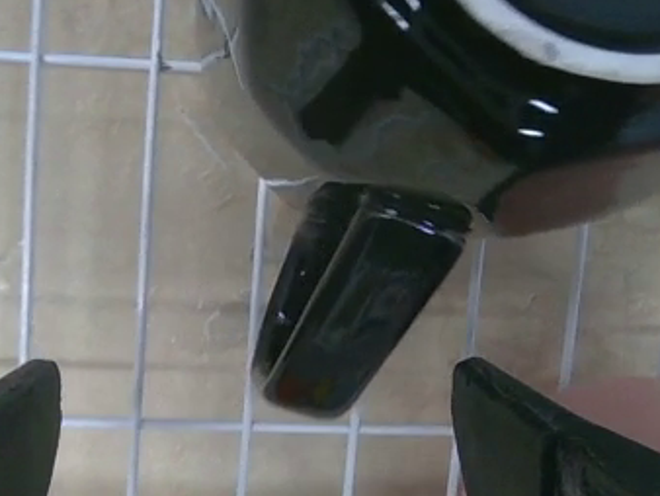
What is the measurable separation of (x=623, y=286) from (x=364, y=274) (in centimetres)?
16.1

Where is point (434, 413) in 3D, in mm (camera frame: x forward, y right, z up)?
(236, 32, -51)

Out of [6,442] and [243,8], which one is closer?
[243,8]

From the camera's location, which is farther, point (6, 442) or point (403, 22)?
point (6, 442)

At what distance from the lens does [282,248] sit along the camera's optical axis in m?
0.226

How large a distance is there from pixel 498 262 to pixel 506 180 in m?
0.157

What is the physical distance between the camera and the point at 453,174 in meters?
0.084

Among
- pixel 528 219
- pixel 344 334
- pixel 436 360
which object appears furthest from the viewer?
pixel 436 360

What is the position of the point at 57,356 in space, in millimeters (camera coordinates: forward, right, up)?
(217, -80, -32)

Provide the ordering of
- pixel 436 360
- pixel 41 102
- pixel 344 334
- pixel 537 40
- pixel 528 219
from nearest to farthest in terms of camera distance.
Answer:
pixel 537 40, pixel 528 219, pixel 344 334, pixel 41 102, pixel 436 360

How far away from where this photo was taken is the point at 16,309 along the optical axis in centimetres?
21.4

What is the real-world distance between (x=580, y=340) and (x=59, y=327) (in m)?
0.158

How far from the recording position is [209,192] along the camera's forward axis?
0.726ft

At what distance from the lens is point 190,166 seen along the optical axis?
0.220m

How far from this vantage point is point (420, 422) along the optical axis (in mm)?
236

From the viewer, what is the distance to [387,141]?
0.274 feet

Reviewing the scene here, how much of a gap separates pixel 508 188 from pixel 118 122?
157 millimetres

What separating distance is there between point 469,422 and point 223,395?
0.344 feet

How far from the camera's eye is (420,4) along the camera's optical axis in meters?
0.069

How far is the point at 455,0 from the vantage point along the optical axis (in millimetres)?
68

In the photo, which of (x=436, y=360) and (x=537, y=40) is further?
(x=436, y=360)

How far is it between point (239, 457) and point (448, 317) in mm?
76

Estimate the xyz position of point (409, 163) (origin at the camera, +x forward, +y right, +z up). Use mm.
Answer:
(85, 8, 9)
